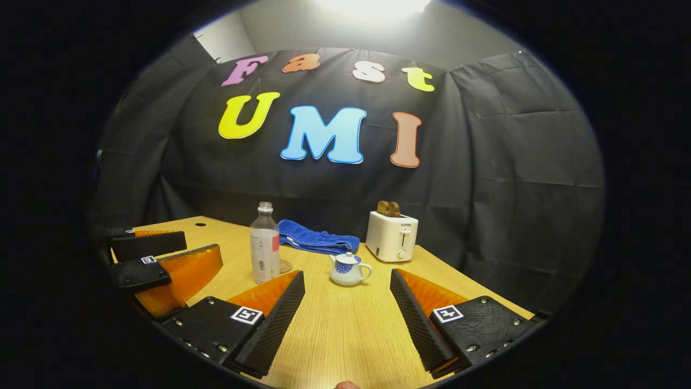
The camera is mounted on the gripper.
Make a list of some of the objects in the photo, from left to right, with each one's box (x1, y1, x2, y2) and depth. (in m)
- colorful letter cutout: [219, 92, 280, 139]; 0.623 m
- clear plastic bottle: [250, 202, 280, 284]; 0.289 m
- blue towel: [278, 219, 360, 254]; 0.640 m
- colorful letter cutout: [280, 106, 367, 164]; 0.699 m
- blue and white teapot: [329, 252, 372, 286]; 0.360 m
- colorful letter cutout: [353, 61, 385, 83]; 0.739 m
- white toaster: [365, 211, 418, 262]; 0.512 m
- colorful letter cutout: [390, 112, 422, 168]; 0.746 m
- colorful letter cutout: [402, 68, 435, 92]; 0.758 m

